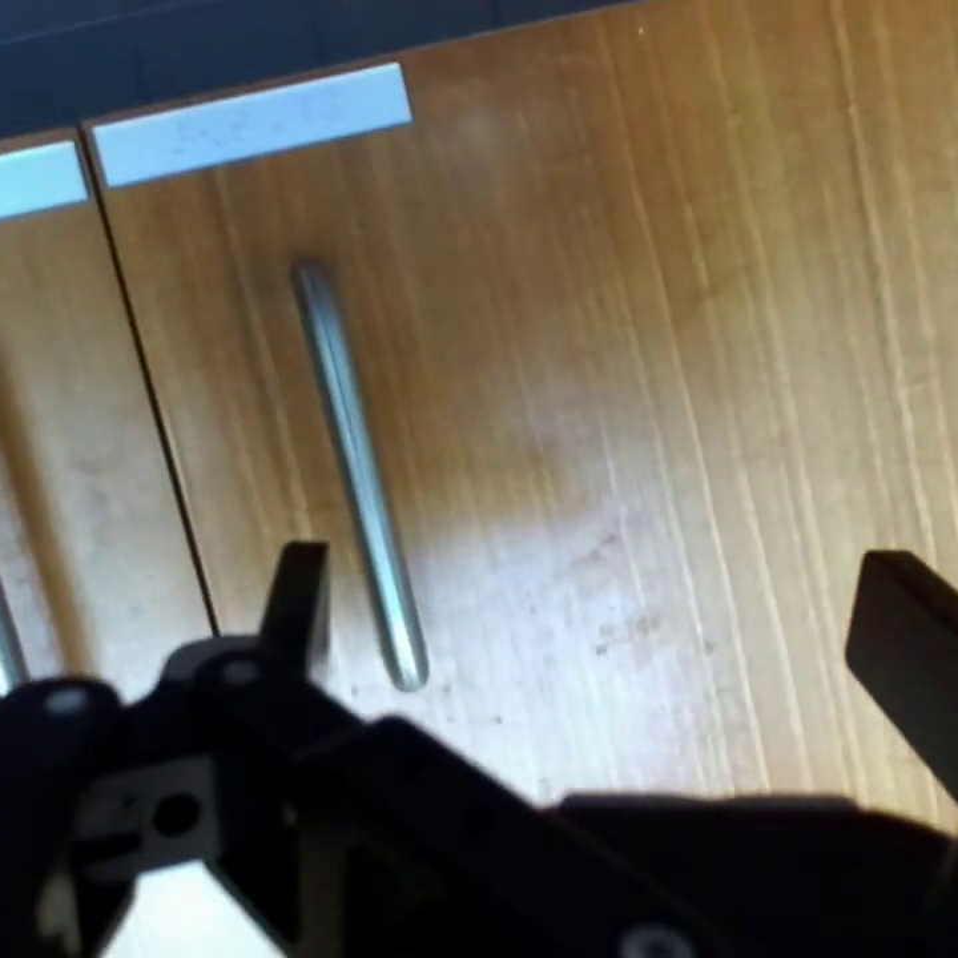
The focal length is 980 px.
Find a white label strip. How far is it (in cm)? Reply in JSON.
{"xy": [193, 137], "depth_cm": 23.8}
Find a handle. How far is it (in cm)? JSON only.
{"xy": [323, 330], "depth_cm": 21.1}
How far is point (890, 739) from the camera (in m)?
0.265
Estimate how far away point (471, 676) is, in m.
0.252
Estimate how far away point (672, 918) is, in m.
0.071
